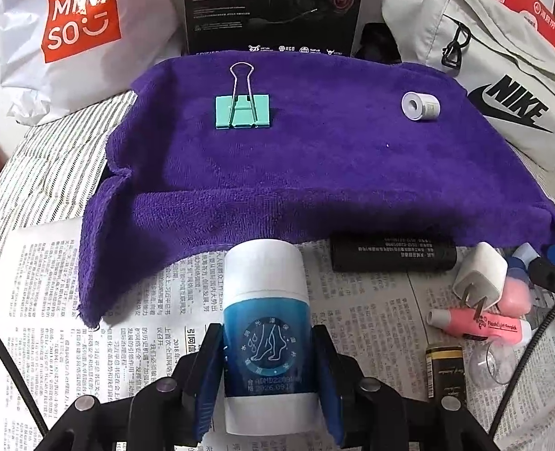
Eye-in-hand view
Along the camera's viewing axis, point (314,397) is 8.3 centimetres out.
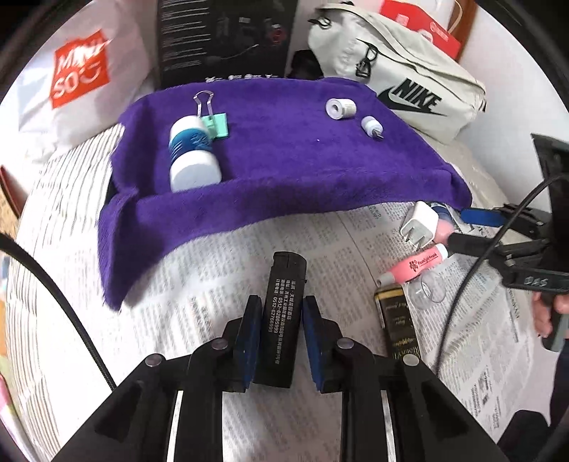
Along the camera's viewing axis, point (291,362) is 10.2 centimetres out.
